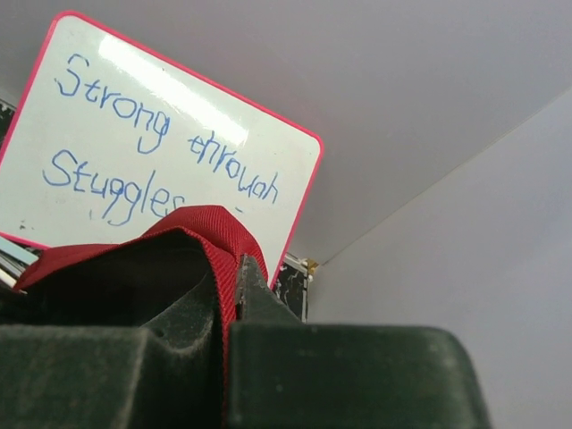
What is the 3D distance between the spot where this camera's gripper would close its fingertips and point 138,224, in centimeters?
42.2

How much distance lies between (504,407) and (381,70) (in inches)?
17.71

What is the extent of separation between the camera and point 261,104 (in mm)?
621

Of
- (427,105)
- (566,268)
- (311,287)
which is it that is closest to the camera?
(566,268)

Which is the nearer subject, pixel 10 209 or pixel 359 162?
pixel 10 209

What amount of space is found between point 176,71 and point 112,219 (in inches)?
8.79

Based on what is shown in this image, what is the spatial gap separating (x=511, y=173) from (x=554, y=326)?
23.3cm

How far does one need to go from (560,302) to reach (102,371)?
0.501 meters

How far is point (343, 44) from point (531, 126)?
29.8cm

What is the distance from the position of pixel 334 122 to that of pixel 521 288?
0.349 meters

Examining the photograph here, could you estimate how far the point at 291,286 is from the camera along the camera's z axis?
780mm

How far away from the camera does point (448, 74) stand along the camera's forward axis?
0.576 m

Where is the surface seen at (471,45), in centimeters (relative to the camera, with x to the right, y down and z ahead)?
(25.2, -23.1, 54.8)

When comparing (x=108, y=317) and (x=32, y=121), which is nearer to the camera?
(x=108, y=317)

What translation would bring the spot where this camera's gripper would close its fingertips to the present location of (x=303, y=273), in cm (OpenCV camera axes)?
(5.5, 10.7, 67.8)

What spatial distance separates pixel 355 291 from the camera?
0.711 m

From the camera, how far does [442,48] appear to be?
553 mm

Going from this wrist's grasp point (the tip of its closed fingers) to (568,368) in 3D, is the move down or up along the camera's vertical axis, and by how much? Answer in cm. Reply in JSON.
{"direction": "down", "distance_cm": 12.8}

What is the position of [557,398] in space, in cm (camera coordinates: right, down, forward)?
(25.4, 17.3, 38.0)

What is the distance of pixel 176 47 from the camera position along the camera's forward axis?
0.563 meters

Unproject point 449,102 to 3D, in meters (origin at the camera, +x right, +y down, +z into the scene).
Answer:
(0.243, -0.168, 0.600)

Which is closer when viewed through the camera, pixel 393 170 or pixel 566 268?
pixel 566 268

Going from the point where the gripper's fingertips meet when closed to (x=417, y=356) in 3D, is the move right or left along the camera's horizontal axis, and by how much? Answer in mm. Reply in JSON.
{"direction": "right", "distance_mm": 31}

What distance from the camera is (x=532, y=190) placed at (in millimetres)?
524

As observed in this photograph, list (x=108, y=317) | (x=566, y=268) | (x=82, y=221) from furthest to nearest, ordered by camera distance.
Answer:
(x=82, y=221)
(x=566, y=268)
(x=108, y=317)

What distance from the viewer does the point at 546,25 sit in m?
0.525

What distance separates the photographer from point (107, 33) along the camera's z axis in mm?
485
